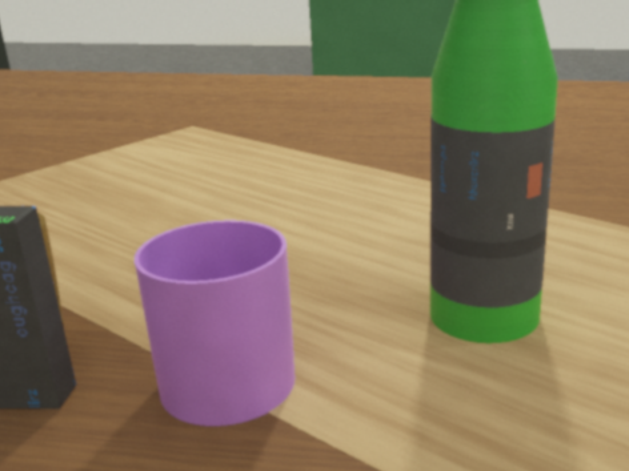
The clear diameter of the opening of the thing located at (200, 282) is 44 mm.
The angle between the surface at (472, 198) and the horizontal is 90°.
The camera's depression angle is 24°.
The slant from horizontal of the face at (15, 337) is 90°.
